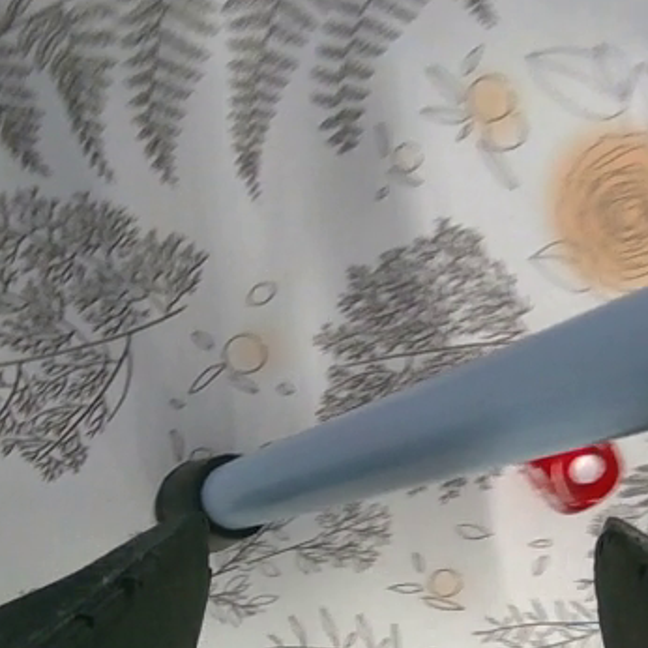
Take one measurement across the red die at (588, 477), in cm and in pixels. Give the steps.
True size ≈ 2.0 cm
Endpoints: (540, 490), (621, 469)
Size in the image = √((621 - 540)² + (490 - 469)²) = 84 px
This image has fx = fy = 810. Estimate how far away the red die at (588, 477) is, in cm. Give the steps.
Depth = focal length × true size / size in the image = 810 × 2.0 / 84 = 19.3 cm
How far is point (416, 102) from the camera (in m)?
0.181
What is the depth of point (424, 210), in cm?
18.5
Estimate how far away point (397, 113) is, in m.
0.181
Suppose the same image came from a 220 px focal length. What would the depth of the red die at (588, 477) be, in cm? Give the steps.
Depth = focal length × true size / size in the image = 220 × 2.0 / 84 = 5.2 cm
